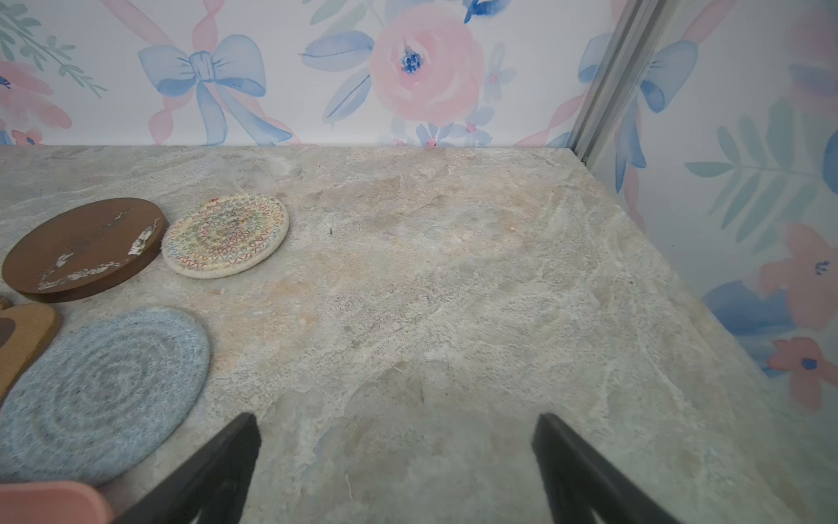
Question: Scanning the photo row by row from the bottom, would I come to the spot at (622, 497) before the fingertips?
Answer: Yes.

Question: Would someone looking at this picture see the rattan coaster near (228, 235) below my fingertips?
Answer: No.

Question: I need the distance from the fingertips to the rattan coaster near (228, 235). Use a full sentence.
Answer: The gap between the jaw tips and the rattan coaster near (228, 235) is about 25.4 centimeters.

